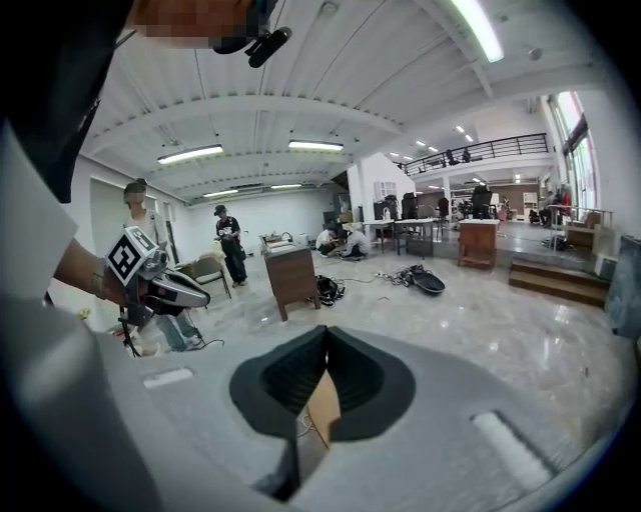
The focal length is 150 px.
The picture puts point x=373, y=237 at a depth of 14.5 ft.
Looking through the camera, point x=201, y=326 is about 5.1 ft away.
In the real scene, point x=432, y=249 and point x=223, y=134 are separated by 15.6 ft, point to point.
